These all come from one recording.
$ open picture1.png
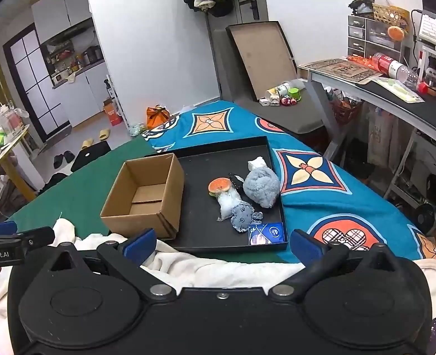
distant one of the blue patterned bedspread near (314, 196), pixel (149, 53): pixel (149, 53)
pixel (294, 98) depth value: 0.89 m
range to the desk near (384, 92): 0.34 m
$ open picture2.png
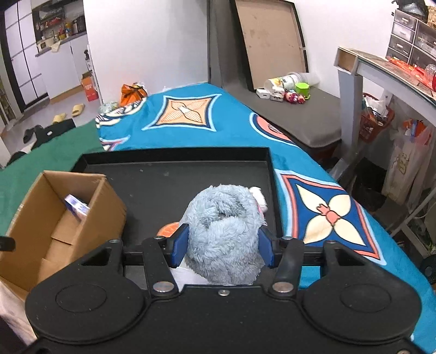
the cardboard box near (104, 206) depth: 0.23 m
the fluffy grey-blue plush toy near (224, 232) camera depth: 0.13 m
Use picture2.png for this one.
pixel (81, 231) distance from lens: 0.18 m
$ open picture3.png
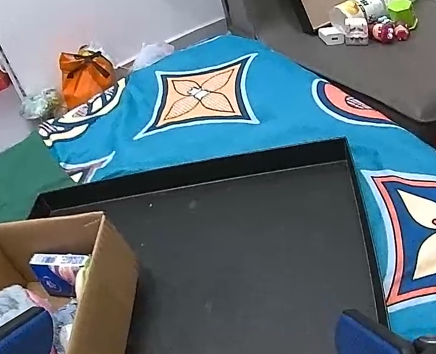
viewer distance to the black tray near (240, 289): 0.42 m
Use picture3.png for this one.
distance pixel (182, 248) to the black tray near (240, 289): 0.09 m
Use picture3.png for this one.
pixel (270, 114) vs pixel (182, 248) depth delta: 0.14 m
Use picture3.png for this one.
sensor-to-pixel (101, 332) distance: 0.34 m
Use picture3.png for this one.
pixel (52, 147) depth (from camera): 0.71 m
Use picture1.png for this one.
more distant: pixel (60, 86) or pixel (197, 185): pixel (60, 86)
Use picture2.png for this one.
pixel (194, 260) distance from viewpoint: 0.13 m
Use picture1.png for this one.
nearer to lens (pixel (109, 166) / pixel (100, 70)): pixel (109, 166)
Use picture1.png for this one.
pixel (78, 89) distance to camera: 2.15 m
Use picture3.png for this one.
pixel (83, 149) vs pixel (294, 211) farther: pixel (83, 149)
